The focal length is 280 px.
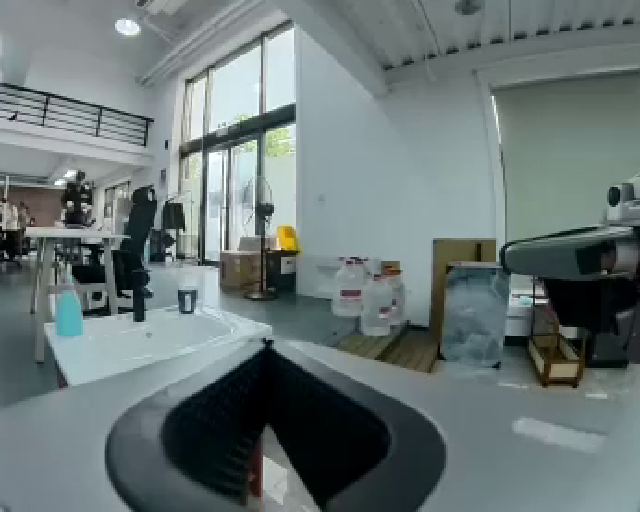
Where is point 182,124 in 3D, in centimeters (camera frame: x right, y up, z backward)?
(-310.2, 299.5, -541.4)

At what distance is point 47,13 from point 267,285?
734.1 centimetres

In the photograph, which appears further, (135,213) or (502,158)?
(502,158)

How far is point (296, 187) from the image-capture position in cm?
363.4

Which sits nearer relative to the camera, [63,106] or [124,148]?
[63,106]

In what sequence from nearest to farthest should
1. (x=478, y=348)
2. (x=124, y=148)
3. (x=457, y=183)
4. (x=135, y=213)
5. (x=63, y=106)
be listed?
1. (x=135, y=213)
2. (x=478, y=348)
3. (x=457, y=183)
4. (x=63, y=106)
5. (x=124, y=148)

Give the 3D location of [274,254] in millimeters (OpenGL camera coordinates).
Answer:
(-564, 18, -3505)

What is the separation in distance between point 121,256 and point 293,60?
3.995 m

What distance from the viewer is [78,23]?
3378 millimetres

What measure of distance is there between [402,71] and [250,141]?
2.767 meters

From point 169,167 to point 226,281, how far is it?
136.44 inches

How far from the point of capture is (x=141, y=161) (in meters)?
5.593

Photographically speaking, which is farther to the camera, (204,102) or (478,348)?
(204,102)

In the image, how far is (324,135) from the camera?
3.358 m

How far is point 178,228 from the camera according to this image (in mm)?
5327

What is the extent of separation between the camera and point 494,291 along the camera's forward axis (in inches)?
82.54

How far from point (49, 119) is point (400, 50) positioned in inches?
253.88

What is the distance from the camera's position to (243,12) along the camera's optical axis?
141.59 inches

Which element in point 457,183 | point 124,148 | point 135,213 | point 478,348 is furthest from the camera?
point 124,148

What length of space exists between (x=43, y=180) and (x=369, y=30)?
8988mm

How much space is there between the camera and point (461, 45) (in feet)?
7.400

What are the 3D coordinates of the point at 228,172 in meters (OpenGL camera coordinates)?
(-1.664, 1.527, -4.787)

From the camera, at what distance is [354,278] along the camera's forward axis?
262.4 cm
